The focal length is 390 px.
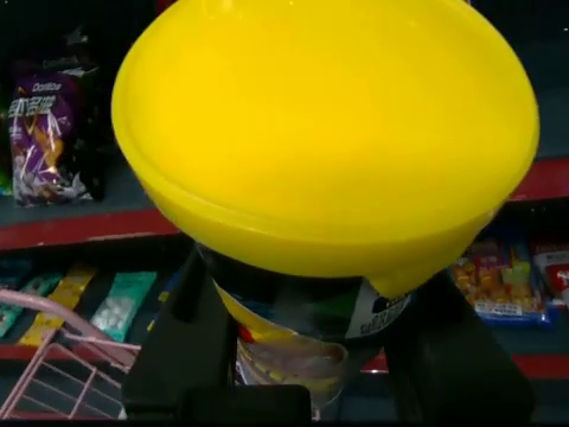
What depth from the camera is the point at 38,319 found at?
1021 millimetres

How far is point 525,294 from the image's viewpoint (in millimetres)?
696

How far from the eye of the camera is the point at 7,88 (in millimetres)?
840

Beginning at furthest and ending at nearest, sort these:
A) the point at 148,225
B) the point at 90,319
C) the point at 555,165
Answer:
the point at 90,319
the point at 148,225
the point at 555,165

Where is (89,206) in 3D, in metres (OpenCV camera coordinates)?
(-0.322, -0.011, 0.627)

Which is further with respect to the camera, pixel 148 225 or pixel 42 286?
pixel 42 286

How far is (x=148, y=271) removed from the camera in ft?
3.474

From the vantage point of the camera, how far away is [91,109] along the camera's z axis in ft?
2.224

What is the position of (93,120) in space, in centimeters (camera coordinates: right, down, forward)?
(-34.5, -16.8, 68.4)

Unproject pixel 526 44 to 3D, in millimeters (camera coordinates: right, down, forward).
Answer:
(373, -259, 594)

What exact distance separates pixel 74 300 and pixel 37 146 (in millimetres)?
581

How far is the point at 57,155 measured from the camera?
61.9 centimetres

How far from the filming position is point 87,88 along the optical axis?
655 millimetres

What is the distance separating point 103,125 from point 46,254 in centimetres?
71.5

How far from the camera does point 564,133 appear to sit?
0.410 m

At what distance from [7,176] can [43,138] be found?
0.226 meters

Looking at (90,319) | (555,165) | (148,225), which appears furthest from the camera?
(90,319)

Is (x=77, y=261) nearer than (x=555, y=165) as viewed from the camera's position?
No

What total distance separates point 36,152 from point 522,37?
801 mm

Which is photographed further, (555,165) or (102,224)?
(102,224)

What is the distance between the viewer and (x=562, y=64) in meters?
0.526

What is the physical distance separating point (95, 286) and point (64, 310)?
1.591 ft

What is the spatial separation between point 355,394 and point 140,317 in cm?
59.9
